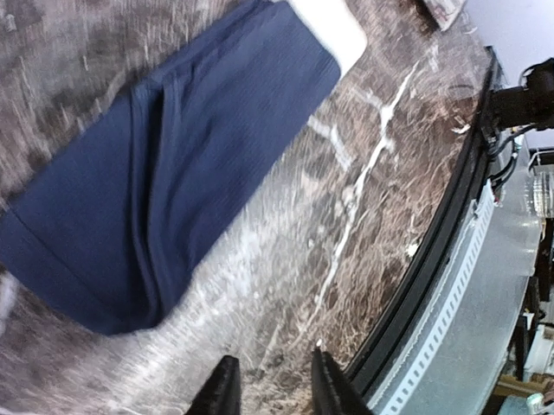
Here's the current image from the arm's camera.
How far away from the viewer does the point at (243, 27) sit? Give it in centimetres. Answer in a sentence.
The distance between the lens and the point at (243, 27) is 14.4 cm.
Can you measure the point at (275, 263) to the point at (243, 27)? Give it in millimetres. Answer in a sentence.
The direct distance between the point at (275, 263) and the point at (243, 27) works out to 137 mm.
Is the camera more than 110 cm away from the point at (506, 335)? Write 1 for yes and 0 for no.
0
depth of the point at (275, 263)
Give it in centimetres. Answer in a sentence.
The depth of the point at (275, 263) is 17.1 cm.
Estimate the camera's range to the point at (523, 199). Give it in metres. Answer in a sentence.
Looking through the camera, the point at (523, 199) is about 0.473 m away.
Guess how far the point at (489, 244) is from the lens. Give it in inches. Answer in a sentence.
The distance from the camera to the point at (489, 244) is 13.6 in.
